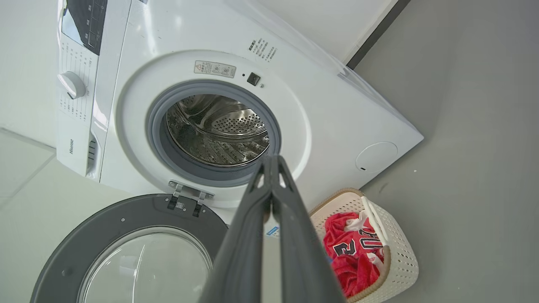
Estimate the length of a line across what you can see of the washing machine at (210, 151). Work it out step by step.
Physical size: about 92.8 cm
Opposite edges: (57, 151), (407, 151)
Size in pixels = 407 - 57 = 350 px
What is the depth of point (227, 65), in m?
0.417
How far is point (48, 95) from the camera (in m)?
1.029
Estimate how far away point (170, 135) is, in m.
0.608
